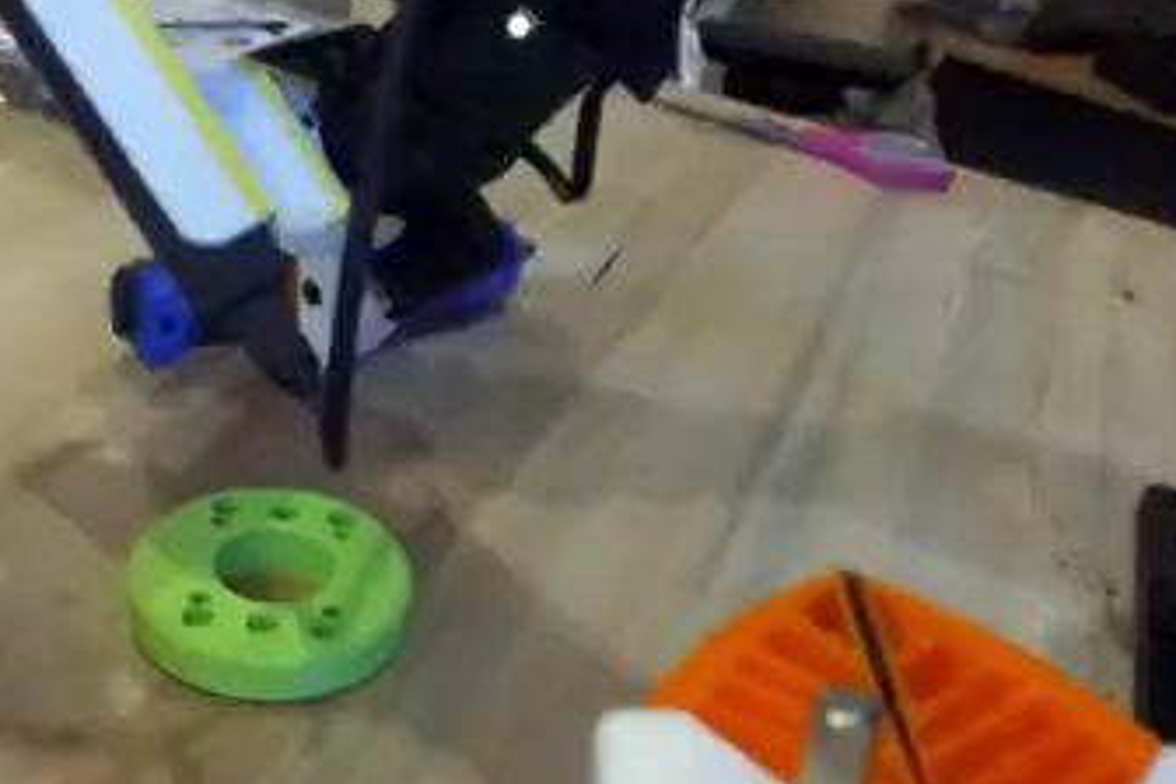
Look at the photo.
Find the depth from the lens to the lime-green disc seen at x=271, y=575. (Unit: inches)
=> roughly 16.6 in
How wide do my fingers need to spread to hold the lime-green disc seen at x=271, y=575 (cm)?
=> roughly 8.5 cm
